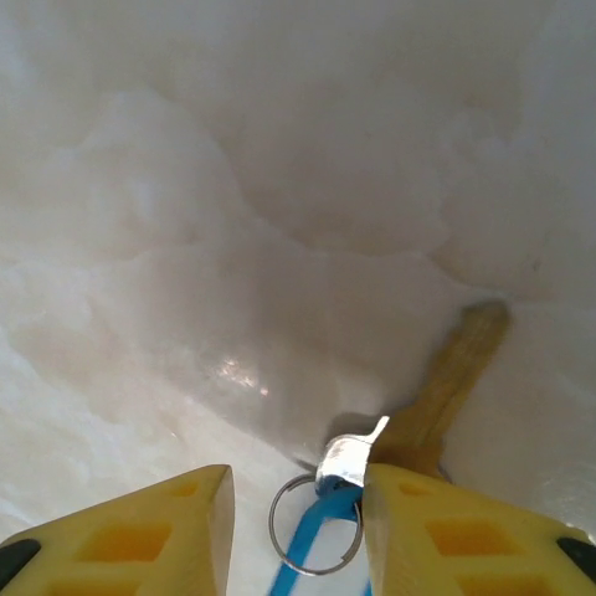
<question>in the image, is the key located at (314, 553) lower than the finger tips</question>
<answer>yes</answer>
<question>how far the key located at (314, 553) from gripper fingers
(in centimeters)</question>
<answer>about 2.6 cm</answer>
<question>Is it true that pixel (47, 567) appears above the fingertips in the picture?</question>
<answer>no</answer>
